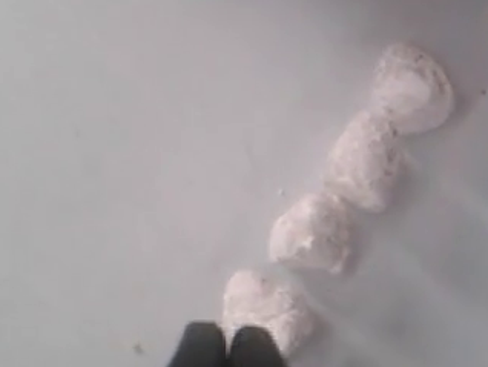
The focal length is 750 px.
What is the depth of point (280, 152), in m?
0.17
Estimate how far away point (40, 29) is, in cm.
17.4
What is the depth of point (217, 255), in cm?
16.9
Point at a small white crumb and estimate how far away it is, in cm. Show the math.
Pixel: (313, 232)
Opposite edges: (275, 223), (350, 236)
Span in pixels = √((350 − 275)² + (236 − 223)²) = 76 px
Real span ≈ 1.7 cm
Depth = focal length × real span / span in pixels = 750 × 1.7 / 76 = 16.8 cm
